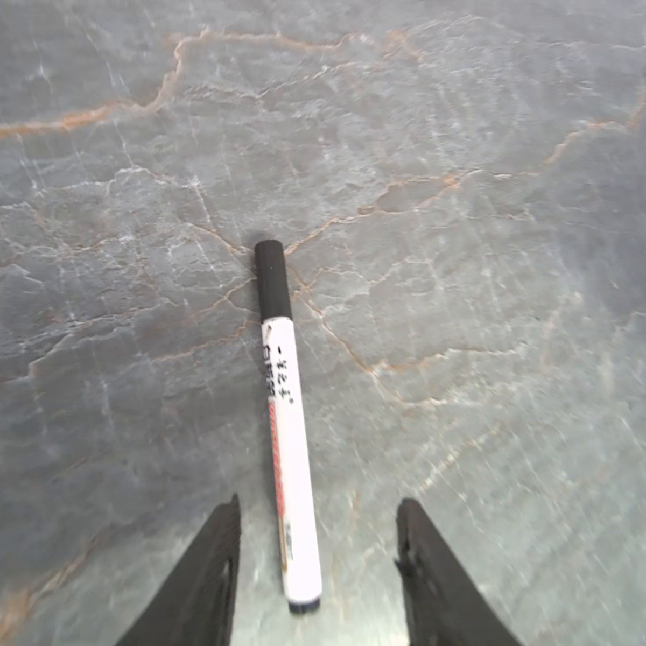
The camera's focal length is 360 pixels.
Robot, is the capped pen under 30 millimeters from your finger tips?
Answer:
no
